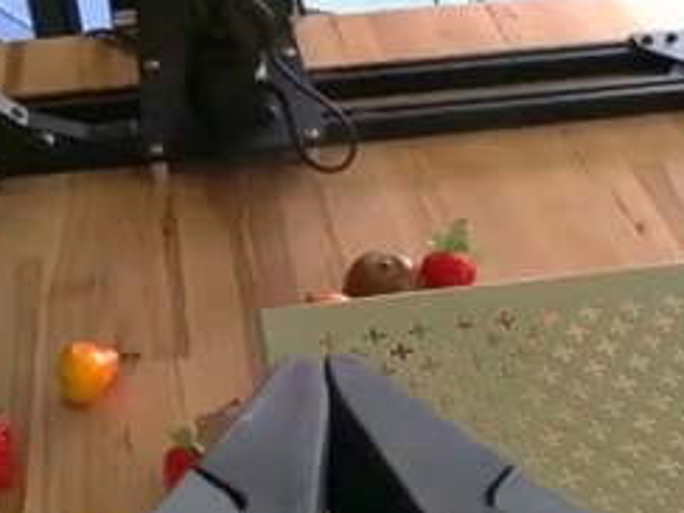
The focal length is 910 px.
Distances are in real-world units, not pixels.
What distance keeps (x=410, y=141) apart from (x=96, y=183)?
0.225 meters

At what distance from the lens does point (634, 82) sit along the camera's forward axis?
701 mm

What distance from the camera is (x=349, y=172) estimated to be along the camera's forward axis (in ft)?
2.080

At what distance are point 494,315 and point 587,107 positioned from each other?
39.5cm

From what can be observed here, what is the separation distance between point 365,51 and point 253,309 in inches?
11.51

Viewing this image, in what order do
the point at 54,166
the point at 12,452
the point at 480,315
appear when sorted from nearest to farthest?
1. the point at 480,315
2. the point at 12,452
3. the point at 54,166

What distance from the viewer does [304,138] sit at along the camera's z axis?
63.2 centimetres

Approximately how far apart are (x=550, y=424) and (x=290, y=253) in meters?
0.298

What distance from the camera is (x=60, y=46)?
73.8 cm

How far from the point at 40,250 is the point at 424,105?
0.981 feet

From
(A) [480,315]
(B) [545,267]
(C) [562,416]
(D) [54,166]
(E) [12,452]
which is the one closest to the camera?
(C) [562,416]

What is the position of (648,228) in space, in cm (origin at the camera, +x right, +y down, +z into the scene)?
(19.3, -1.9, 60.2)

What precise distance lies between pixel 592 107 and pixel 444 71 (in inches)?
4.42

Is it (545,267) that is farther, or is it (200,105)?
(200,105)

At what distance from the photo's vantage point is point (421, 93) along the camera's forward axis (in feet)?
2.303

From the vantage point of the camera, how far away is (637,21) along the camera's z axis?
780mm

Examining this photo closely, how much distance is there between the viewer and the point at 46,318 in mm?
526

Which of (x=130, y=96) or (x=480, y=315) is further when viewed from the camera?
(x=130, y=96)

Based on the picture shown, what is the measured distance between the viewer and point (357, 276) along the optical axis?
0.536 metres

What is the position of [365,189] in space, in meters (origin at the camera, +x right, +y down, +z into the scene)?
(0.014, -0.046, 0.622)

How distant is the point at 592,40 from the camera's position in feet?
2.481

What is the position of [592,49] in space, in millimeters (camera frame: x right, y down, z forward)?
(195, -164, 734)

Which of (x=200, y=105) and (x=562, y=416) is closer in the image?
(x=562, y=416)
